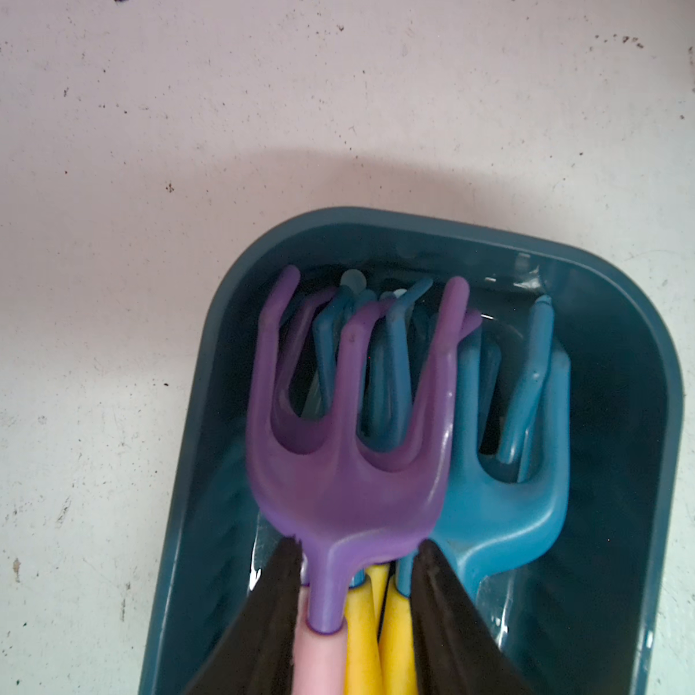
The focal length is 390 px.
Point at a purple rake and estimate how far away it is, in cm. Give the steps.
Location: (349, 481)
Edges: (246, 438), (450, 463)
Size in the image = √((450 − 246)² + (463 − 438)²) = 206 px
Real size ≈ 7.0 cm
Depth = focal length × real size / size in the image = 390 × 7.0 / 206 = 13.3 cm
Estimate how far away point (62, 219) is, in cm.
19.7
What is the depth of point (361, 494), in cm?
13.0
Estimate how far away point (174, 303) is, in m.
0.196
